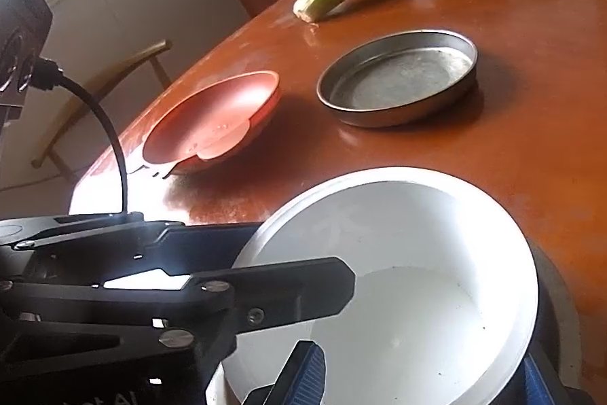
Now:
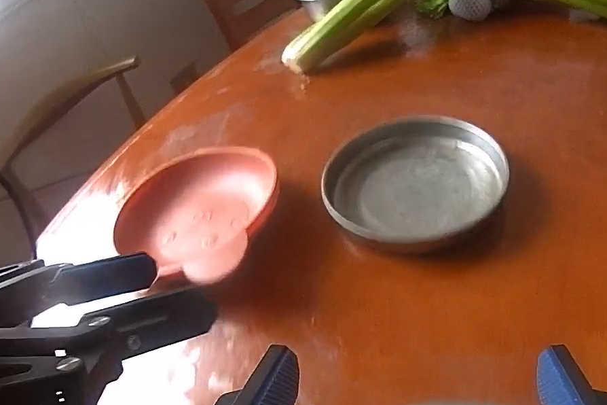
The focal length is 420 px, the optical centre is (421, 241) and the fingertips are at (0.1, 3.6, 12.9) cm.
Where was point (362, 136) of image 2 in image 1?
[355, 51]
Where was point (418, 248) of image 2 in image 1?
[396, 119]
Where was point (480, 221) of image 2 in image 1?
[451, 94]
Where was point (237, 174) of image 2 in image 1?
[248, 91]
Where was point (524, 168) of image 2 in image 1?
[502, 63]
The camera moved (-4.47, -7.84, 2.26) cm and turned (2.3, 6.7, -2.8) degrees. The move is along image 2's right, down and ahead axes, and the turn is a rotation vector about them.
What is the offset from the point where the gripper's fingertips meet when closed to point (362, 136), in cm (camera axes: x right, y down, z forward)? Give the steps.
Same point in image 1: (355, 51)
Lens distortion: too large to triangulate
Depth ~ 33.1 cm
Right of the camera ~ -4.8 cm
Down from the camera ~ -8.4 cm
Offset = (right, down, depth) - fingertips = (-4.8, -8.4, 33.1) - (0.1, 3.6, 12.9) = (-4.9, -12.0, 20.2) cm
Between the fingers? no
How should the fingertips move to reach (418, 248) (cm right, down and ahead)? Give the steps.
Same point in image 1: (396, 119)
Lens distortion: small
With the camera's turn undone = (396, 119) rotated by (-2.3, -6.7, 2.8) degrees = (352, 133)
Parallax in y = 133 - 248 = -115 px
Pixels from centre = 133 - 241 = -108 px
Depth = (focal length * move down - pixels from centre * move ahead) / parallax = (420 * (-7.84) - (-108) * 2.26) / (-115) = (-3292.8 - (-244.08)) / (-115) = -3048.72 / (-115) = 26.5 cm
Right of the camera = (x - centre x) * depth / focal length = (418 - 421) * 26.5 / 420 = -0.2 cm
Down from the camera = (y - centre y) * depth / focal length = (248 - 241) * 26.5 / 420 = 0.4 cm
Offset = (right, down, depth) - fingertips = (-0.2, 0.4, 26.5) - (0.1, 3.6, 12.9) = (-0.3, -3.2, 13.6) cm
Between the fingers? no
